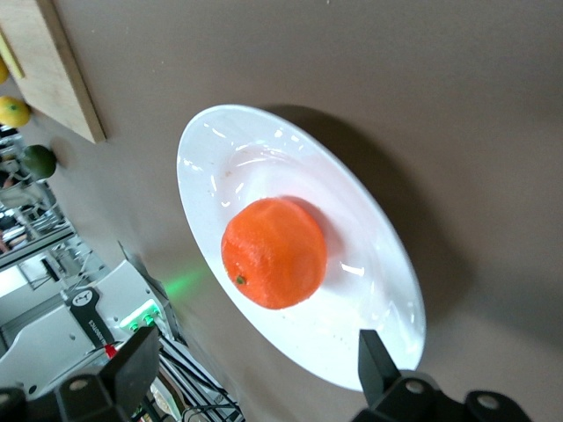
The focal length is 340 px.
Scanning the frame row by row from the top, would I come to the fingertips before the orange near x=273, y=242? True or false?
false
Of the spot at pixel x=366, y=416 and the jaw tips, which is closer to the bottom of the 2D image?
the spot at pixel x=366, y=416
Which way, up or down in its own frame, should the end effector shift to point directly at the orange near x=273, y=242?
up
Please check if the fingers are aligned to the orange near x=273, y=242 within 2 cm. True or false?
false
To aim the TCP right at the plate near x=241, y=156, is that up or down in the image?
up
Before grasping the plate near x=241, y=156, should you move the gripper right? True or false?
false
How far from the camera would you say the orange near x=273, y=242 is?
20.1 cm
